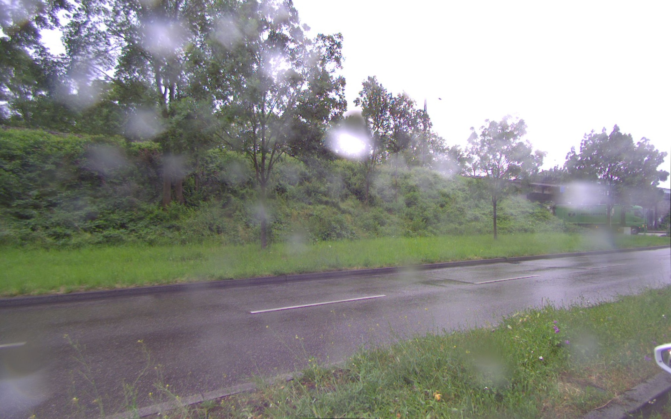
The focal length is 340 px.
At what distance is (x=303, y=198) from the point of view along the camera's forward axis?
21.5 m

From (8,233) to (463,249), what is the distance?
56.1 feet

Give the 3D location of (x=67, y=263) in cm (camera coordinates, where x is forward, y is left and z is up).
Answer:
(937, 735, -135)

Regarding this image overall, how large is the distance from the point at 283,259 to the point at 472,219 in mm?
18982

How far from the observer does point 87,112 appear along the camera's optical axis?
1523 centimetres

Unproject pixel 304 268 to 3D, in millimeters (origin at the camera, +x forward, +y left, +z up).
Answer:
(10154, 1001, -1611)

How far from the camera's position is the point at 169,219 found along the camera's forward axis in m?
16.3

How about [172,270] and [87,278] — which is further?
[172,270]

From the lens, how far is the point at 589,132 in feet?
95.8

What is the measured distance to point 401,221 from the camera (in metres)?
21.9

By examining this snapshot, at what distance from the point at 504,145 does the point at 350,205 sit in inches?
381

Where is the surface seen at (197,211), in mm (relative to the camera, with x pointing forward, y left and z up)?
(17109, 6989, 26)

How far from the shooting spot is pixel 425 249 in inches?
525

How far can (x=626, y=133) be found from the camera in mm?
26816

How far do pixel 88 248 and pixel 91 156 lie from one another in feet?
27.3

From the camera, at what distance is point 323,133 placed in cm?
1144

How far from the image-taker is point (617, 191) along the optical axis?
2797 centimetres

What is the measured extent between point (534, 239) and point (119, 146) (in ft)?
80.2

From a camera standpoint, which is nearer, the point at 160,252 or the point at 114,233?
the point at 160,252

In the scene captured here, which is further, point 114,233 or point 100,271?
point 114,233

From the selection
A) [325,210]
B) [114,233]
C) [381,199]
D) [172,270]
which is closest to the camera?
[172,270]

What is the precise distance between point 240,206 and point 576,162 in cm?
2769

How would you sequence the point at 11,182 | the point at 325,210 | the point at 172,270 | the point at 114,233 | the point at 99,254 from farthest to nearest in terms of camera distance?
1. the point at 325,210
2. the point at 11,182
3. the point at 114,233
4. the point at 99,254
5. the point at 172,270
